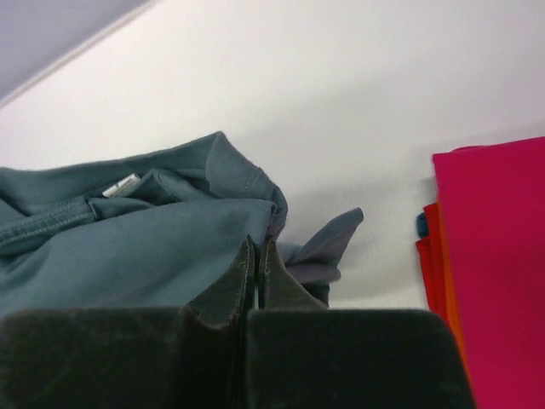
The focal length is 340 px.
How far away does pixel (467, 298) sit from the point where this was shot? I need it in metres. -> 0.233 metres.
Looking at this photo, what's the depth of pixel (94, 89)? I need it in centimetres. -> 53.6 centimetres.
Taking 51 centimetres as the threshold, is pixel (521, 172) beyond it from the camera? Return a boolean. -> False
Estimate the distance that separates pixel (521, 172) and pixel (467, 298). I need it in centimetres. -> 9.3 centimetres.
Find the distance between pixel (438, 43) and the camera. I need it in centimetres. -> 33.5 centimetres.
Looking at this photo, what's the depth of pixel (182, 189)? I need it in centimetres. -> 17.9 centimetres.
